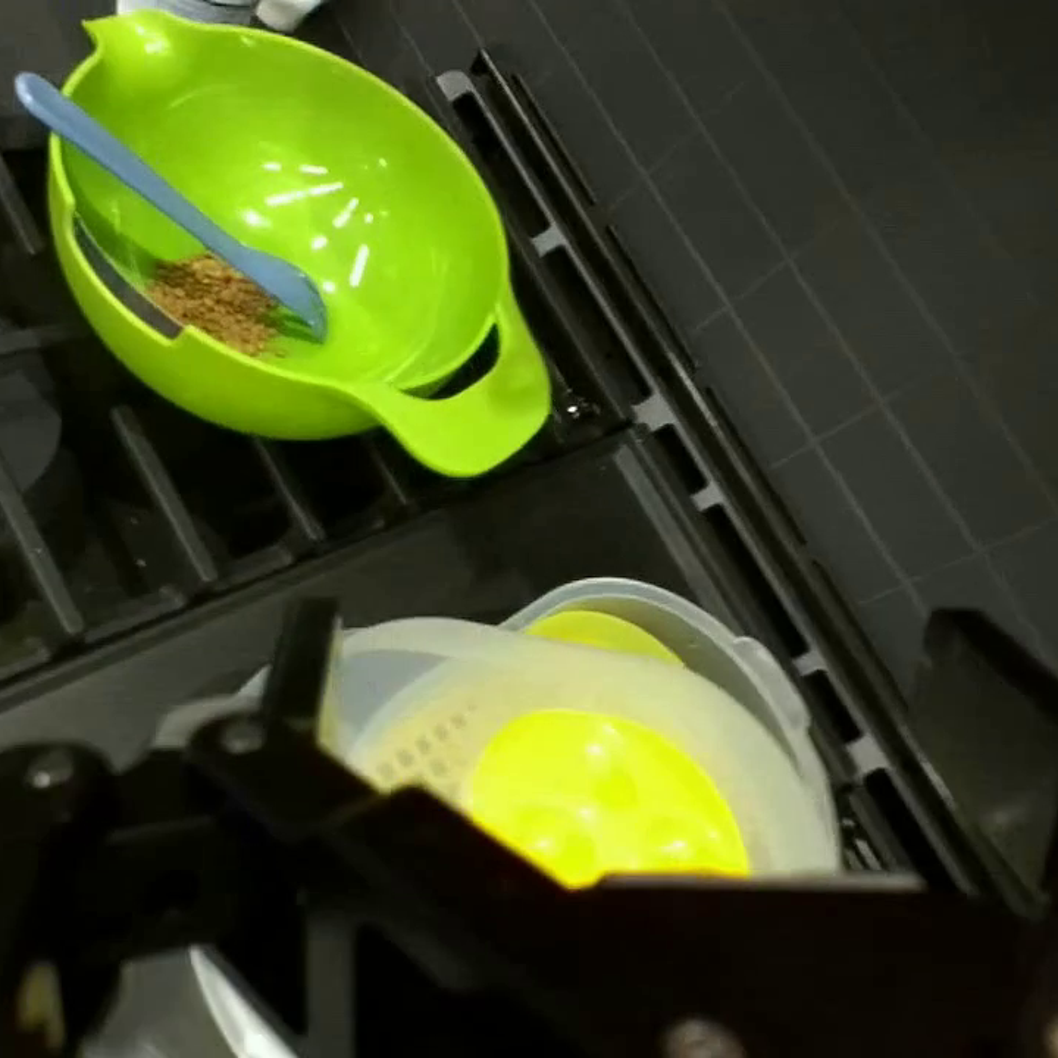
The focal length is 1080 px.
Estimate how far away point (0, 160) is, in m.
0.47
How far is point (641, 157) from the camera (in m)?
0.65
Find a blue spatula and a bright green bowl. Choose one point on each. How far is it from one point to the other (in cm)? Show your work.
Blue spatula: at (160, 190), depth ≈ 41.8 cm
Bright green bowl: at (379, 190), depth ≈ 48.2 cm
Offset in the image plane ≈ 8.4 cm
Depth offset = 48.2 - 41.8 = 6.4 cm
Distance = √(offset in the image plane² + depth offset²) = √(8.4² + 6.4²) = 10.6 cm
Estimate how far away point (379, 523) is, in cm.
49.8
